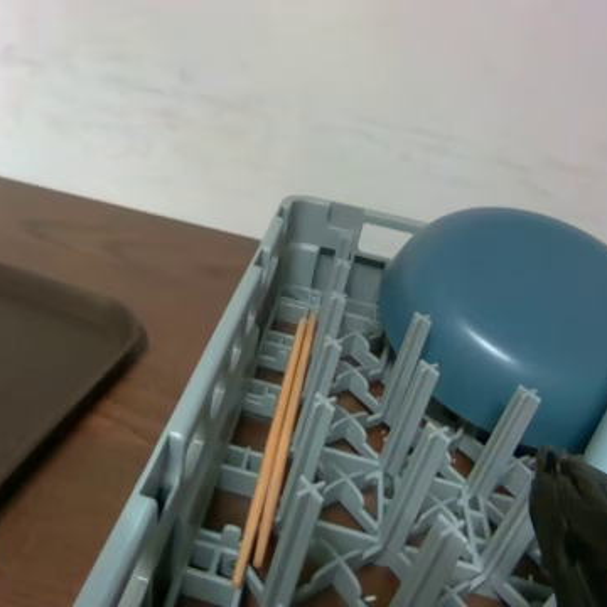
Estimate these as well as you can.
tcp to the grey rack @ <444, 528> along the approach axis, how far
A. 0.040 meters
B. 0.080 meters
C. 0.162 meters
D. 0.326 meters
B. 0.080 meters

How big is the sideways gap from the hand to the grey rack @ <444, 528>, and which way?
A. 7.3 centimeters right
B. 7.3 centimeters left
A. 7.3 centimeters right

